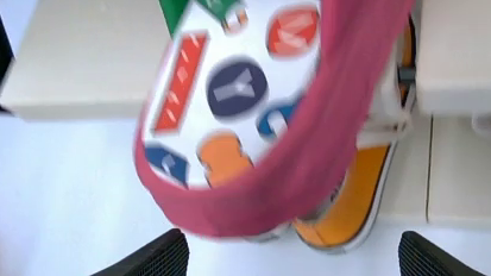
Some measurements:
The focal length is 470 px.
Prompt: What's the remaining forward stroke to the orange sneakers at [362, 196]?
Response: That'd be 140 millimetres.

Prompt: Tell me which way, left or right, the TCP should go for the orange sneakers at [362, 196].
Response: Right, as far as I can tell.

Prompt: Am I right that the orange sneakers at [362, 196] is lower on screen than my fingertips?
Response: No.

